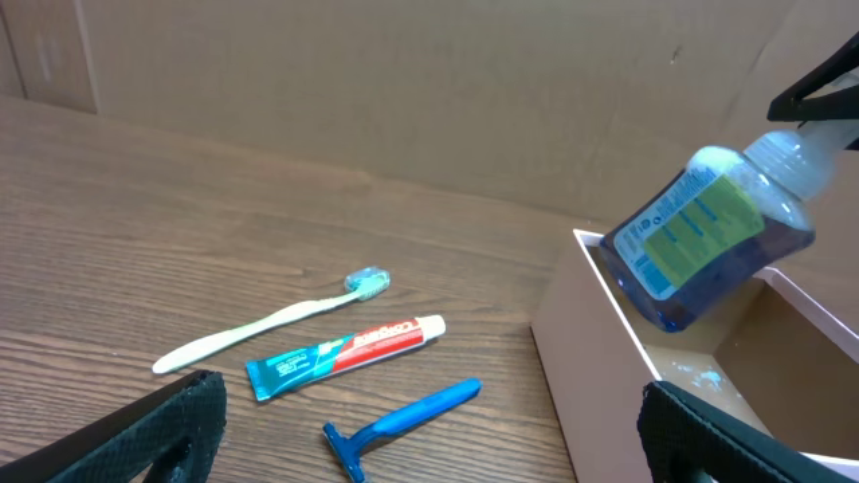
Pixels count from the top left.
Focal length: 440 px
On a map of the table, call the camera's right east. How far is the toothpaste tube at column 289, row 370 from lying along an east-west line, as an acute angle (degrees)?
28
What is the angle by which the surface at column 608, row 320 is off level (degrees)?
89
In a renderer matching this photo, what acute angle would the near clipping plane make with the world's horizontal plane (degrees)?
60
